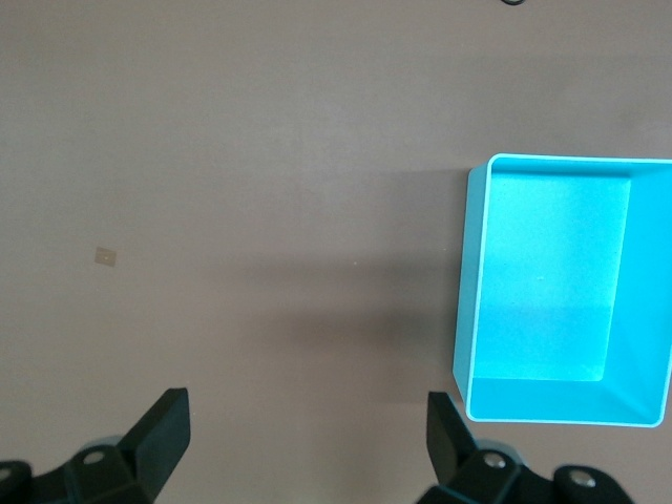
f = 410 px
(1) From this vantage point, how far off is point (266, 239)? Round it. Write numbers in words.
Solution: Fifty-six centimetres
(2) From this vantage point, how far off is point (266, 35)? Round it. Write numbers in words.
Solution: Fifty-two centimetres
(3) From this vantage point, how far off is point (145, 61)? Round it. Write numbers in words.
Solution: Fifty-three centimetres
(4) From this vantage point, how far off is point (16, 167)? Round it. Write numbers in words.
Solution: Fifty-five centimetres
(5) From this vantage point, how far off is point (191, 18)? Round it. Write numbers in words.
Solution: Fifty-two centimetres
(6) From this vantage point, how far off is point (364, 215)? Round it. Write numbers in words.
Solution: Fifty-six centimetres
